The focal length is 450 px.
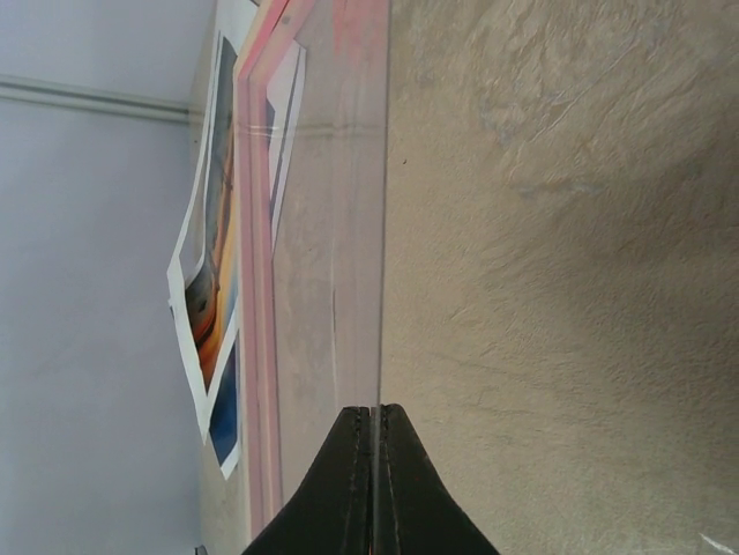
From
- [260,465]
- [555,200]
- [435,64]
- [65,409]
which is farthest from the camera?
[65,409]

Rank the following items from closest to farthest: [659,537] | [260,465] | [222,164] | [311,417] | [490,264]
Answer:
[659,537] < [490,264] < [311,417] < [260,465] < [222,164]

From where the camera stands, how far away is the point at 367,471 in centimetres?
7.3

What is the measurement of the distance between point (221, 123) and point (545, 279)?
46.2 cm

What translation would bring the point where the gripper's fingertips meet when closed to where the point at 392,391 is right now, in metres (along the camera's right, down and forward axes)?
(0.008, 0.014, 0.087)

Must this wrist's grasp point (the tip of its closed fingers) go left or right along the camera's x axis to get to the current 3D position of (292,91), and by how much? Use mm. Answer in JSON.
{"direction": "left", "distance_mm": 49}

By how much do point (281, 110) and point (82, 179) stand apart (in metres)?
0.564

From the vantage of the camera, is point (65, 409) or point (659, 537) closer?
point (659, 537)

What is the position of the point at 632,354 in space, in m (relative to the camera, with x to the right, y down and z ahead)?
(0.056, 0.017, 0.096)

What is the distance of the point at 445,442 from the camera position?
152 millimetres

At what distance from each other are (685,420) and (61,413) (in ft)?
2.605

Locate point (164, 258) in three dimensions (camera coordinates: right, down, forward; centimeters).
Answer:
(-34.3, -2.8, 75.2)

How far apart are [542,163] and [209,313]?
1.706 ft

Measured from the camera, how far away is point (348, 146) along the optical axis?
21.7cm

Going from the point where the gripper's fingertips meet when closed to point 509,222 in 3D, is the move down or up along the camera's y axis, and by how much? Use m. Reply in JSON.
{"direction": "up", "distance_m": 0.048}

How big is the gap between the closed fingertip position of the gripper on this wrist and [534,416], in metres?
0.049

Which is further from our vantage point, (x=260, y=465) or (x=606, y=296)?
(x=260, y=465)

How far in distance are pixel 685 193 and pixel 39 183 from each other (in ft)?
2.712

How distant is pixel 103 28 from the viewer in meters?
0.573

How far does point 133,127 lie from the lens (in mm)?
751

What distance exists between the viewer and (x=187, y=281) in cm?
62.9

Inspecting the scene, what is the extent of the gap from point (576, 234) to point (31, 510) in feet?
2.695

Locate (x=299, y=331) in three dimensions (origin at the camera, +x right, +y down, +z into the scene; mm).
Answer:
(-43, 34, 278)

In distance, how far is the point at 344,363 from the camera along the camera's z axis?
0.223 meters

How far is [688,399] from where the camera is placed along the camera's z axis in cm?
8.6

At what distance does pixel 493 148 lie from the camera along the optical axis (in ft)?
0.431

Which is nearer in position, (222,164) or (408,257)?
(408,257)
